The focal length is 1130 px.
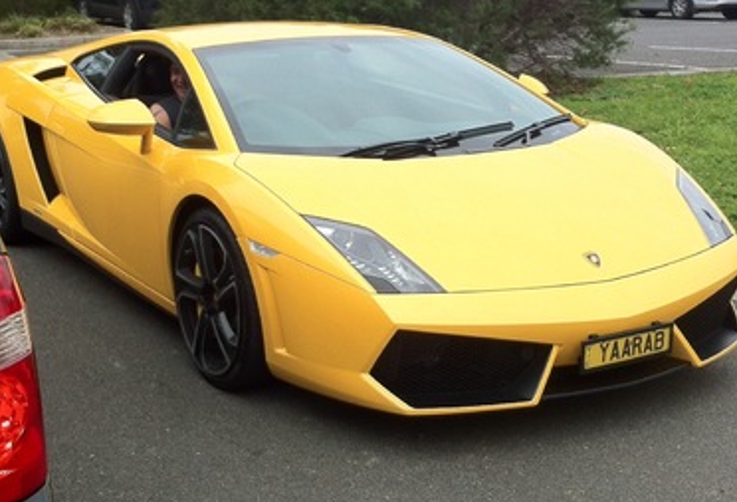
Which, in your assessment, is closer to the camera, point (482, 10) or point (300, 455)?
point (300, 455)

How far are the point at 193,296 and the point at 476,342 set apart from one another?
50.0 inches

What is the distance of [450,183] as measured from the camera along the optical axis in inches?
159

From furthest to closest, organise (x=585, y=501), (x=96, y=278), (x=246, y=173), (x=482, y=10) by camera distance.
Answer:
(x=482, y=10), (x=96, y=278), (x=246, y=173), (x=585, y=501)

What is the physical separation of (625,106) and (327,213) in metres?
6.50

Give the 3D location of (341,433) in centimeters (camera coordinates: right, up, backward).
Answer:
(-9, -61, -382)

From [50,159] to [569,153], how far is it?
2627 millimetres

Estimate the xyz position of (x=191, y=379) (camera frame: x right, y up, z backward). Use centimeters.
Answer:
(-67, -49, -429)

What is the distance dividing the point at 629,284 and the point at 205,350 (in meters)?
1.57

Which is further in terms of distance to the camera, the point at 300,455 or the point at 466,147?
the point at 466,147

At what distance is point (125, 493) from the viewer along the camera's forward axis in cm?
342

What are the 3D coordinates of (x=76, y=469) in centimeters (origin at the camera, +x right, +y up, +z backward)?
(-92, -69, -357)

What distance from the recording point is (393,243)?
12.0 ft

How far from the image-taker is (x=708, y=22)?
2509 cm

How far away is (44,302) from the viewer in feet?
17.3

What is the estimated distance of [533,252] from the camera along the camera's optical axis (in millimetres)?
3748

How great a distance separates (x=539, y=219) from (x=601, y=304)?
415 mm

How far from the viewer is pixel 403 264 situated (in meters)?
3.61

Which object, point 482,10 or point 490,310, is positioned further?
point 482,10

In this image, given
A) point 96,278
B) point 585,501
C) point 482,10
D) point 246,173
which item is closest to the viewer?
point 585,501

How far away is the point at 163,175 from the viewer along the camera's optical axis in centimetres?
445

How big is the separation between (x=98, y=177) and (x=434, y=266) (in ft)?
6.78

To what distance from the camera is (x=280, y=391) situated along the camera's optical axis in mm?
4155
